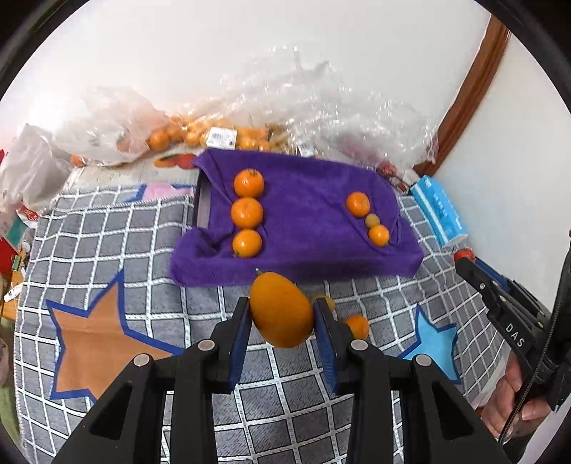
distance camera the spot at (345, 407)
approximately 0.178 meters

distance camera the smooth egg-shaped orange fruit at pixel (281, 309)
approximately 0.104 meters

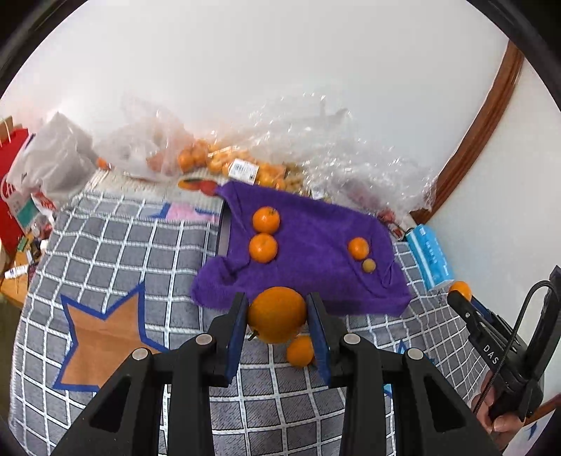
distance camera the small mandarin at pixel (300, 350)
approximately 0.226 meters

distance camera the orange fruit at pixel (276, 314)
approximately 0.107 meters

